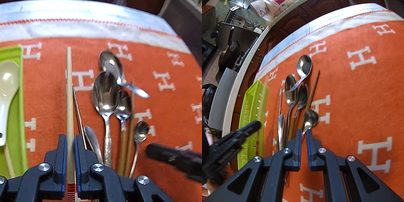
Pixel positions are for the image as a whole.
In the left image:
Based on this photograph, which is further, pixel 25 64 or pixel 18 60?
pixel 25 64

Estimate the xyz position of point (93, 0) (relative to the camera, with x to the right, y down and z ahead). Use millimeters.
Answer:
(-7, -634, 773)

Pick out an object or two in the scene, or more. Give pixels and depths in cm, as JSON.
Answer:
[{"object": "thin metal chopstick", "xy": [79, 112], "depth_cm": 19.2}, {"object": "pale wooden chopstick", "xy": [69, 88], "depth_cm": 14.8}, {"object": "white ceramic spoon", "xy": [5, 84], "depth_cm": 16.3}, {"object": "orange cloth", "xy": [175, 108], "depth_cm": 25.4}]

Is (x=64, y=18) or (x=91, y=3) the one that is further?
(x=91, y=3)

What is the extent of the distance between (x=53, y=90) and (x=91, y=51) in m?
0.11

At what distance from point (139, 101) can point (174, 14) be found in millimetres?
905

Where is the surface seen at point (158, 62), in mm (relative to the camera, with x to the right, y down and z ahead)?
(133, -83, 303)

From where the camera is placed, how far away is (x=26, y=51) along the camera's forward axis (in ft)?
0.72

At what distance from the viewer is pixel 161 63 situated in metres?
0.31

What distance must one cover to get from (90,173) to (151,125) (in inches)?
6.51

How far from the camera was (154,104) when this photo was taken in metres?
0.24

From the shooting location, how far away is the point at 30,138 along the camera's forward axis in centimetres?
15.9

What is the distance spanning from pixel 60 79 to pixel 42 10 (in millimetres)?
239

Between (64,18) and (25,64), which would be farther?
(64,18)

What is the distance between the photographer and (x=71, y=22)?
291 millimetres

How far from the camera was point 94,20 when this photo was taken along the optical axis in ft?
1.04

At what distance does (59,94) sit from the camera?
19.9cm

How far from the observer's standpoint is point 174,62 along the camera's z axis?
0.33m
